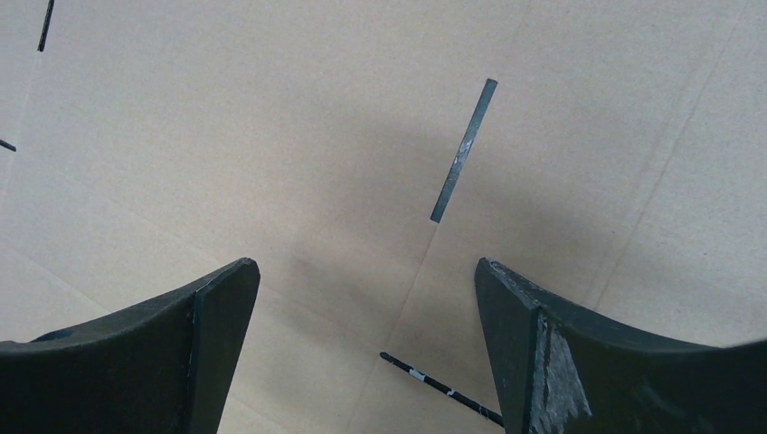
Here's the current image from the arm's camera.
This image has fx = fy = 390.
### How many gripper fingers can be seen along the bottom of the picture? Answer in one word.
Two

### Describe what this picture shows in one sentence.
Black gripper fingers are held over a brown cardboard-like surface with faint crease lines and several narrow dark slits.

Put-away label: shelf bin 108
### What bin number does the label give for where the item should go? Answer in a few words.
Bin 108

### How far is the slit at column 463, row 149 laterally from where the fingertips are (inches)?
1.6 to the right

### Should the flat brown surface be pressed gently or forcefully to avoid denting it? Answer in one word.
Gently

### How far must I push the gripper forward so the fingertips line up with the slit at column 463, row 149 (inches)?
1.5

